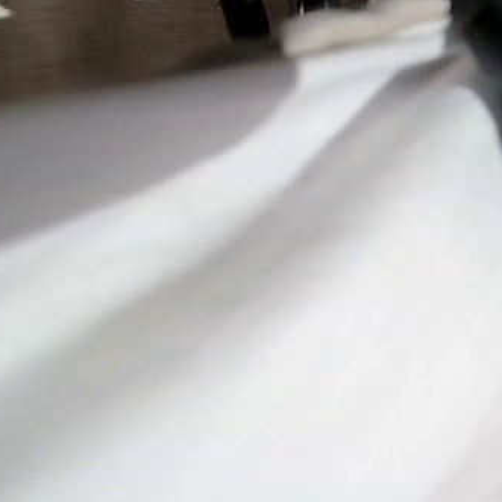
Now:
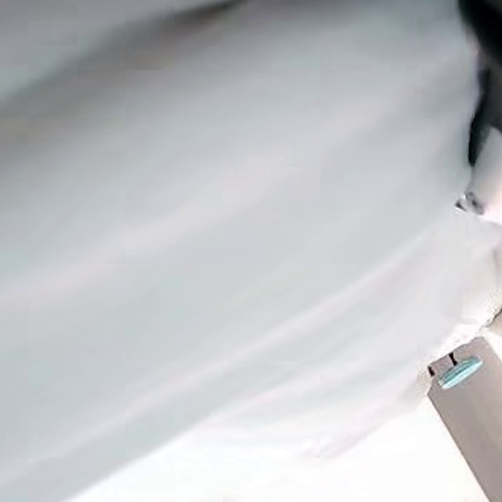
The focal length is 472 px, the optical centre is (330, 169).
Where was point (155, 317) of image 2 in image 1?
out of view
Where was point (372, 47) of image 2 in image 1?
out of view
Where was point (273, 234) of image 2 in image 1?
out of view
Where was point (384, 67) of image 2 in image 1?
out of view
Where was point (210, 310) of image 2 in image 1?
out of view
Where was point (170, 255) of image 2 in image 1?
out of view
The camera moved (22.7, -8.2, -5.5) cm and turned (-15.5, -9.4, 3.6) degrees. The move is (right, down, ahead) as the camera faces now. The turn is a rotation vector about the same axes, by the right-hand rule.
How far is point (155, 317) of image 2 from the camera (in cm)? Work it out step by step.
Same point in image 1: out of view, so can't triangulate
Estimated depth ~ 12.7 cm
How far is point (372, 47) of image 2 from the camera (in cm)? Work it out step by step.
Same point in image 1: out of view, so can't triangulate
Estimated depth ~ 12.0 cm
